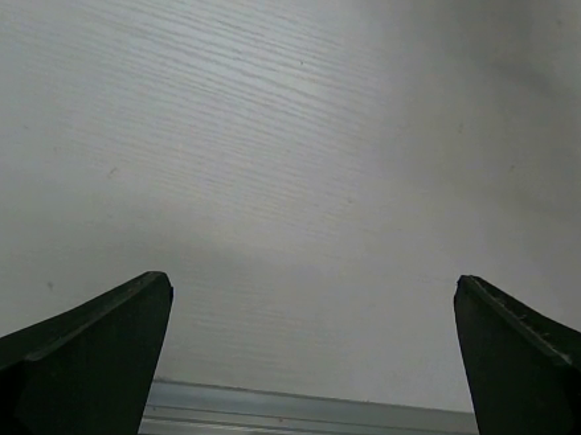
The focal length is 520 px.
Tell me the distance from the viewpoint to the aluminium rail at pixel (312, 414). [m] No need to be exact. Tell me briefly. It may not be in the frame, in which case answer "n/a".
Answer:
It's 0.34 m away.
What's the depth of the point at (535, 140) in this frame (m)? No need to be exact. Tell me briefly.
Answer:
Looks like 0.38 m.
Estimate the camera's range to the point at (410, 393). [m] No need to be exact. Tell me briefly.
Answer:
That's 0.36 m.
